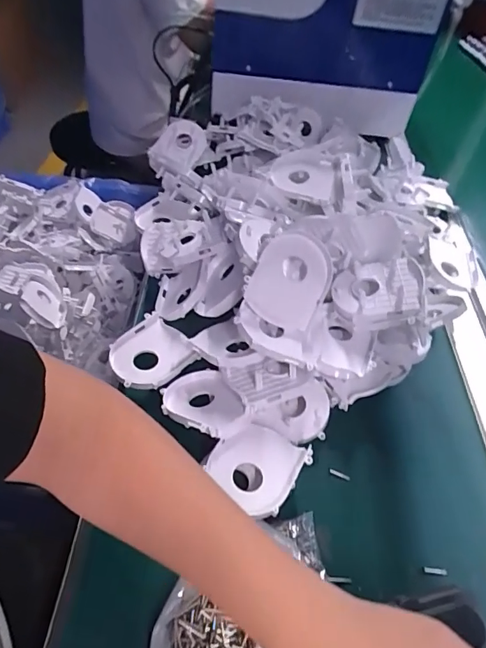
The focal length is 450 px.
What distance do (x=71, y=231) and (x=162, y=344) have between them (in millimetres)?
439

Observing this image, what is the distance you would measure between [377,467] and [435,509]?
0.183ft

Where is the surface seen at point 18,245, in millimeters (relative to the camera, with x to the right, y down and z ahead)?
(-336, -117, 670)

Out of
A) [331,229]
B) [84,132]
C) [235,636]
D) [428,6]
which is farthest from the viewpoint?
[84,132]

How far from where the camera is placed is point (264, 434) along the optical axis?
14.91 inches

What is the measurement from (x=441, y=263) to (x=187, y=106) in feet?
1.846

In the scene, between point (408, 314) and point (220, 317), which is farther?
point (220, 317)

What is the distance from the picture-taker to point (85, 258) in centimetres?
77.3

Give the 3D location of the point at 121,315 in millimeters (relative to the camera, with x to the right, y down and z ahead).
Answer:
(-208, -15, 767)

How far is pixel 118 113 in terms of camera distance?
1.030 m

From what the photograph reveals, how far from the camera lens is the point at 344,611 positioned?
0.765ft

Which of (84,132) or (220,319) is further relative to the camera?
(84,132)

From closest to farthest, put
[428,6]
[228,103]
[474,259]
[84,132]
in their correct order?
[474,259] → [428,6] → [228,103] → [84,132]

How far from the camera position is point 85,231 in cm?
78.8

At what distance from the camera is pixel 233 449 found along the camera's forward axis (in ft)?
1.172

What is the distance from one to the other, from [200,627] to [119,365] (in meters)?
0.216

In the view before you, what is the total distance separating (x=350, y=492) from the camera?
38.2cm

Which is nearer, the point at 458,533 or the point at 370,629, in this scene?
the point at 370,629

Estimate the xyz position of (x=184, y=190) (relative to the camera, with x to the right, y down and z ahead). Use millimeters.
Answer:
(-73, -167, 561)

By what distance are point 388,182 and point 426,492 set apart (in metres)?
0.392

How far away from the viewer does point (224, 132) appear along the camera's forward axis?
0.650 metres

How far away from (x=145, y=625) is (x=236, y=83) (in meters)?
0.688

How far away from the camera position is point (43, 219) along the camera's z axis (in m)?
0.802
